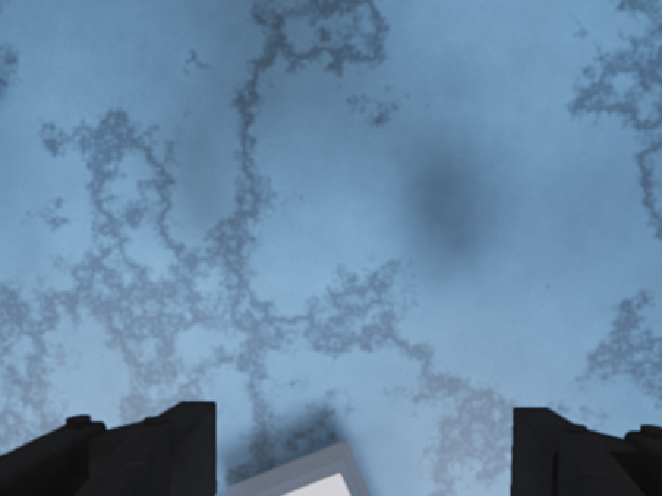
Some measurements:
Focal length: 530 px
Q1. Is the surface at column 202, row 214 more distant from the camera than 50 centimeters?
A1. No

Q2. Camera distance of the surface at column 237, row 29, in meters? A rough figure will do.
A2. It's roughly 0.21 meters from the lens.

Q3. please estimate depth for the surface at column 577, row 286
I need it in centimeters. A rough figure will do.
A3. Roughly 20 centimeters.

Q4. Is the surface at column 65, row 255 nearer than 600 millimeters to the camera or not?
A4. Yes

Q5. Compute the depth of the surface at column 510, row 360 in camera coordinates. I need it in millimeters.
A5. About 207 millimeters from the camera.

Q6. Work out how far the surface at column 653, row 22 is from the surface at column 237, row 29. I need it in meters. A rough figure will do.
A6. I get 0.16 meters.

